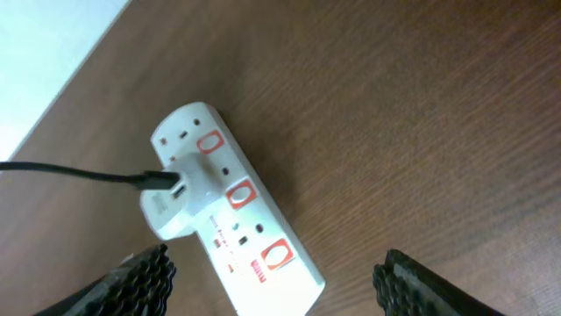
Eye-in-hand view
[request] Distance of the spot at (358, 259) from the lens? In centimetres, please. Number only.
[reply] 21.0
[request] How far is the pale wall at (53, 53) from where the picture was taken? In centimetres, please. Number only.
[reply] 34.9
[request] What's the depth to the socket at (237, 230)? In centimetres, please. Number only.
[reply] 22.6
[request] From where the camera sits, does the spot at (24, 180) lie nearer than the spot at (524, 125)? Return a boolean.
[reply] False
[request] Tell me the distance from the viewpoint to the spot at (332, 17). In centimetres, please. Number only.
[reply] 24.2
